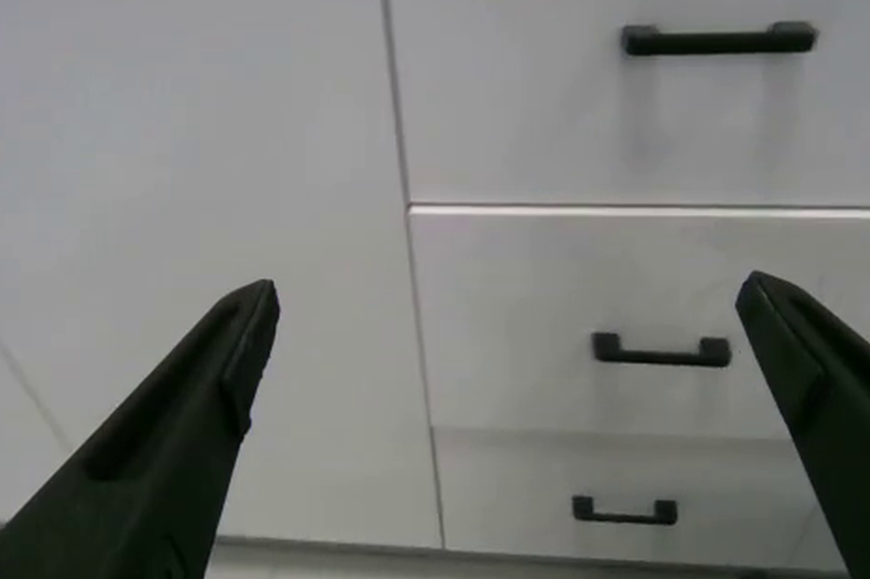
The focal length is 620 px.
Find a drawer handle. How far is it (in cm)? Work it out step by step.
Location: (790, 38)
Opposite edges: (621, 41), (816, 36)
Apparent span = √((816 - 621)² + (41 - 36)²) = 195 px
Real span ≈ 10.5 cm
Depth = focal length · real span / apparent span = 620 · 10.5 / 195 = 33.4 cm
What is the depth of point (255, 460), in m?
0.591
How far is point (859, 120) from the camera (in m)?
0.375
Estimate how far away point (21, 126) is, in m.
0.413
